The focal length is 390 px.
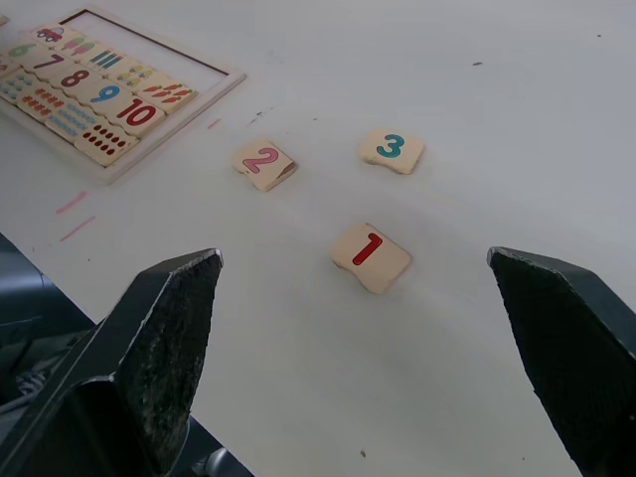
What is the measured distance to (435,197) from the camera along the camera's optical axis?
219mm

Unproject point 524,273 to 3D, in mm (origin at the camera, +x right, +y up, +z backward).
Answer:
(46, -9, -85)

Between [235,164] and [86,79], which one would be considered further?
[86,79]

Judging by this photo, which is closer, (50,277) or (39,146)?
(50,277)

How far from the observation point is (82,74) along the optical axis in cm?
28.7

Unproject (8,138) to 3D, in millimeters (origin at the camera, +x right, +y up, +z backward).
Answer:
(-208, 65, -257)

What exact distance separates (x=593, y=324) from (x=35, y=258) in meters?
0.247

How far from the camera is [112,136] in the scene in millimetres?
250

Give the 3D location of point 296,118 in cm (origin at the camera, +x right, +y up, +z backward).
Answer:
(-1.4, 7.8, -25.8)

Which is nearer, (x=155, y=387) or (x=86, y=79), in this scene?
(x=155, y=387)

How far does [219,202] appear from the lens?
223mm

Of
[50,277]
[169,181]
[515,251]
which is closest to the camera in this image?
[515,251]

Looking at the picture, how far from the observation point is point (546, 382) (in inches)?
3.07

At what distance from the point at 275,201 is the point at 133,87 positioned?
14.9 centimetres

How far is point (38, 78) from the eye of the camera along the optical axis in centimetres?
28.7

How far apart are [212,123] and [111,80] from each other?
3.66 inches

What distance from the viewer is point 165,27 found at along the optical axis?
0.323 m

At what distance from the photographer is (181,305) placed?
0.075 m

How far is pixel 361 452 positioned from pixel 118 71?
11.86 inches

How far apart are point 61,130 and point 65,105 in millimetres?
25

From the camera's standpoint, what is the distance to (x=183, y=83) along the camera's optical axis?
278 mm

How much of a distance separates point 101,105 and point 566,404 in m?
0.303

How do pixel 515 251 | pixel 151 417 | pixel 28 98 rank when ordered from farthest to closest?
pixel 28 98 > pixel 515 251 > pixel 151 417
